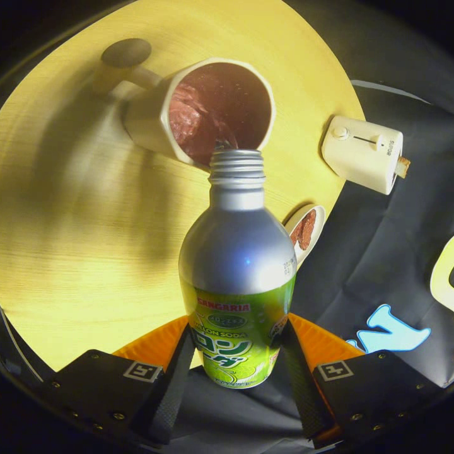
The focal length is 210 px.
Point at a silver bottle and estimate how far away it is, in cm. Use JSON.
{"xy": [238, 254], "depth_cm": 8.6}
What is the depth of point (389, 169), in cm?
29.7
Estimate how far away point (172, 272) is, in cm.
30.2
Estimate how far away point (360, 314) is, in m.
0.57
